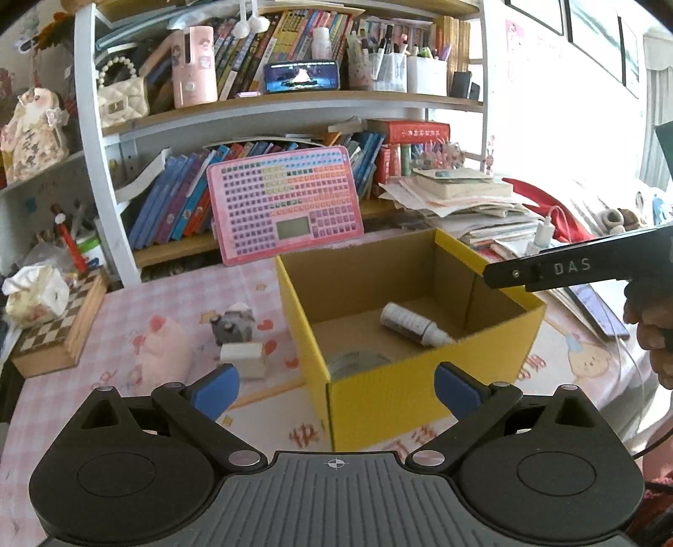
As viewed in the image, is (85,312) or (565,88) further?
(565,88)

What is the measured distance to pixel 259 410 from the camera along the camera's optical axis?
32.9 cm

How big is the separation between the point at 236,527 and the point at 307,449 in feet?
0.906

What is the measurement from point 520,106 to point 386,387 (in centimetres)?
146.8

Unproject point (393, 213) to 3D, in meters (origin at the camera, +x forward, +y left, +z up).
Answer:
(0.762, -0.138, 0.192)

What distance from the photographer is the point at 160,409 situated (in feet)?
0.256

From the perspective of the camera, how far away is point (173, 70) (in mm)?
426

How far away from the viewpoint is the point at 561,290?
48.0cm

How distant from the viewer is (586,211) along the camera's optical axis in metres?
1.160

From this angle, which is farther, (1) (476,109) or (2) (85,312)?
(1) (476,109)

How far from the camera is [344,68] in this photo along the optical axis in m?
0.625

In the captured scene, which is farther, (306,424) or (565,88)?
(565,88)

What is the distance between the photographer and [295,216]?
0.659 m

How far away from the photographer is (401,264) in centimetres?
45.3

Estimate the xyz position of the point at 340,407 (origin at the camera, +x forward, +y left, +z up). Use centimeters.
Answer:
(23.3, -0.2, -9.1)

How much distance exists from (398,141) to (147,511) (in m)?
0.889

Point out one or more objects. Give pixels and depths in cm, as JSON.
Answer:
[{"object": "pink keyboard-style panel", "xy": [286, 203], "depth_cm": 65.0}, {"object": "soft pink pig plush", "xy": [161, 347], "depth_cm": 32.3}, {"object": "grey toy", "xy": [233, 324], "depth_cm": 39.9}, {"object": "pink checked tablecloth", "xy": [126, 311], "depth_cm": 50.1}]

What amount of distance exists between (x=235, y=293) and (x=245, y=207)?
0.195 meters
